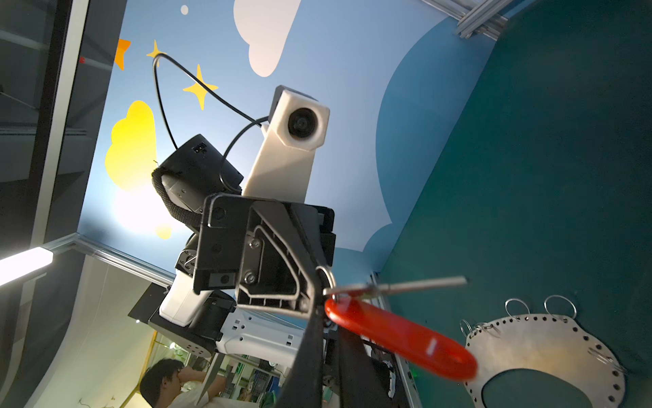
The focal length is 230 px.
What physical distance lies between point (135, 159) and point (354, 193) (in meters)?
0.675

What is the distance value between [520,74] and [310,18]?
0.503m

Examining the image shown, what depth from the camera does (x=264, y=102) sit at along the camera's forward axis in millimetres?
657

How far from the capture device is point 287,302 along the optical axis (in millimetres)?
120

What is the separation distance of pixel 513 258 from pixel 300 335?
368mm

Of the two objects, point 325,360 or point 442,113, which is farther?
point 442,113

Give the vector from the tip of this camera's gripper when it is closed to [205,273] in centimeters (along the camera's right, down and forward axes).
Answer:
(-8.0, 0.4, 5.7)

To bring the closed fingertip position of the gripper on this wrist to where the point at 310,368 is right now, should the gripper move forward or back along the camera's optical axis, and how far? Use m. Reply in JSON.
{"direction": "back", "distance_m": 0.031}

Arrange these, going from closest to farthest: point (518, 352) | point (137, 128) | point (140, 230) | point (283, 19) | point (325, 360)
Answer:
1. point (518, 352)
2. point (325, 360)
3. point (283, 19)
4. point (137, 128)
5. point (140, 230)

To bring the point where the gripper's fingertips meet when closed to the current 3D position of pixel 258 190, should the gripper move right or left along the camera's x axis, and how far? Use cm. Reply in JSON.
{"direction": "left", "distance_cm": 4.5}

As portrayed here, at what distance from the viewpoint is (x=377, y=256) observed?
73.1 centimetres

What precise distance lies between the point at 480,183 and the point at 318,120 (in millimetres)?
404

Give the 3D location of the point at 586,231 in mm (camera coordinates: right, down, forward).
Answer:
(274, 46, 244)

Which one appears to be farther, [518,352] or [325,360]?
[325,360]

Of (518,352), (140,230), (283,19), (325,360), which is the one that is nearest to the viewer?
(518,352)

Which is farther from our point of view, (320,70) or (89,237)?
(89,237)

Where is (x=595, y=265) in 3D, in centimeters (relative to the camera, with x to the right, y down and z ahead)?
(26.4, 7.4, 22.6)

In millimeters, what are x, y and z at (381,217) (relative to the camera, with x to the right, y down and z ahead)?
(164, 91, 709)

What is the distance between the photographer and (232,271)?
0.502 feet

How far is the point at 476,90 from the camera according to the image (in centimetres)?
57.3

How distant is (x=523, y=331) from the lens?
26.2 cm

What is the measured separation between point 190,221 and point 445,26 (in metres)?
0.728

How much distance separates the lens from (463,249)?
40.3cm

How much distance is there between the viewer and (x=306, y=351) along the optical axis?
0.069 metres

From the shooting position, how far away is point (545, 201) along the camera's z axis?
0.973ft

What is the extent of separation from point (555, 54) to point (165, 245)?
1.054 meters

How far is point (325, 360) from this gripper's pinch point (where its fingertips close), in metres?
0.373
